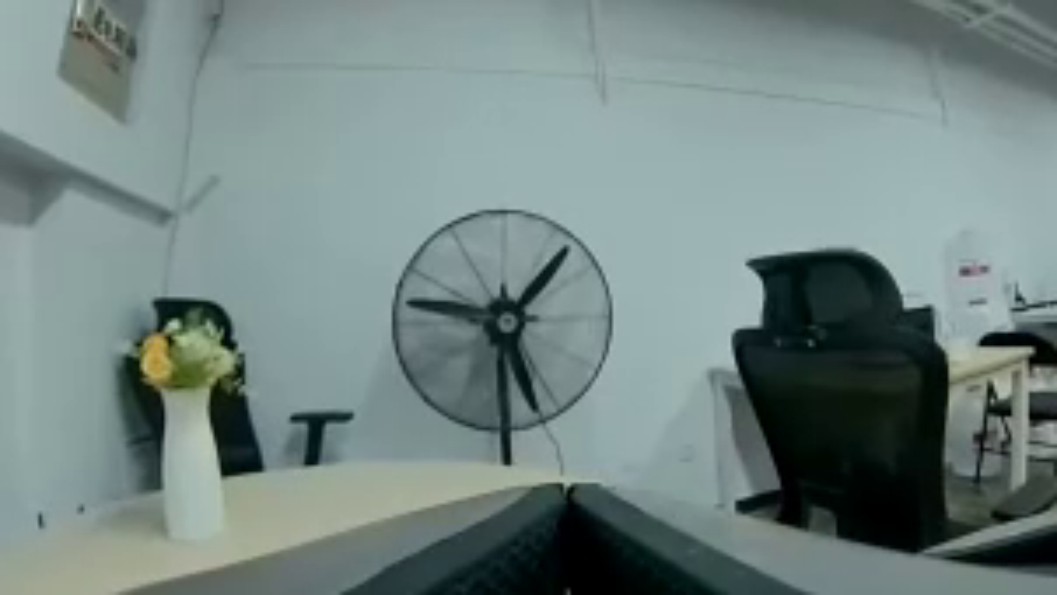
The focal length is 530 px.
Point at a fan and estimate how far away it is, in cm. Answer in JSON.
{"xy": [502, 358], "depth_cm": 191.7}
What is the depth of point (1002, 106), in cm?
363.0
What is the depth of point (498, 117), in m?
2.381
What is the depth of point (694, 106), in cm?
268.3
